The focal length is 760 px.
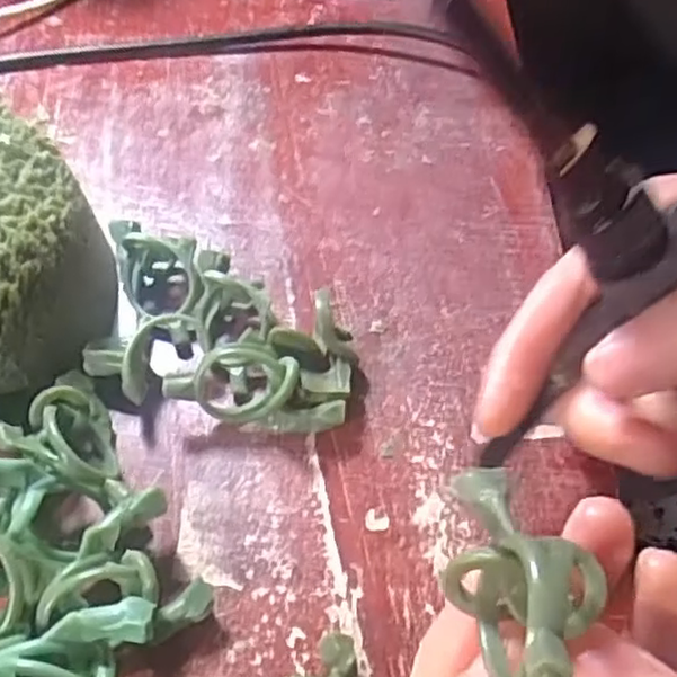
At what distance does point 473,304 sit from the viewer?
0.259 m

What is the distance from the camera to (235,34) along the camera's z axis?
34.0cm

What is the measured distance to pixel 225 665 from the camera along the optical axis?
0.605ft

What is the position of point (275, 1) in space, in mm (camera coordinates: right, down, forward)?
(-29, -152, 359)

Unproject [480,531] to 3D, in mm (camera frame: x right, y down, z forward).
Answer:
(39, 54, 210)

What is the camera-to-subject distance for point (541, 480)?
0.725 feet

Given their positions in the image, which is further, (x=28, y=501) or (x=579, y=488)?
(x=579, y=488)

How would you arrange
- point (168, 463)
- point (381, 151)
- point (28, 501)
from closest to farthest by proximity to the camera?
point (28, 501) < point (168, 463) < point (381, 151)

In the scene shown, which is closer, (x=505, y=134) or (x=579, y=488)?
(x=579, y=488)

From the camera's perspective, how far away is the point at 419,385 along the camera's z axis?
0.239 meters

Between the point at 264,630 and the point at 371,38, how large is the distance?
0.837 feet

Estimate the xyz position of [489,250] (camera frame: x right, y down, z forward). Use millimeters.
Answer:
(54, -30, 275)

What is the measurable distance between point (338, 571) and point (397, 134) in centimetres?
18.1

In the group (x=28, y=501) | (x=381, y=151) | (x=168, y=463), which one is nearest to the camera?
(x=28, y=501)

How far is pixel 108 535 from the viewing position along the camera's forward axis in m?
0.184

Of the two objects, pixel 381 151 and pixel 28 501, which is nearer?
pixel 28 501

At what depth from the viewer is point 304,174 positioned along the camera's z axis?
0.959ft

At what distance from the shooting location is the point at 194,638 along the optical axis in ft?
0.615

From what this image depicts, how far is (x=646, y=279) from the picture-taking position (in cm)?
17.5

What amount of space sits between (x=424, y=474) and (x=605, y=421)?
0.054 meters

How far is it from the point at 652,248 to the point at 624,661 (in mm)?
93

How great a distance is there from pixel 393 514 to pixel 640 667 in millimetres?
102

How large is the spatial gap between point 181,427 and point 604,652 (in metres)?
0.140
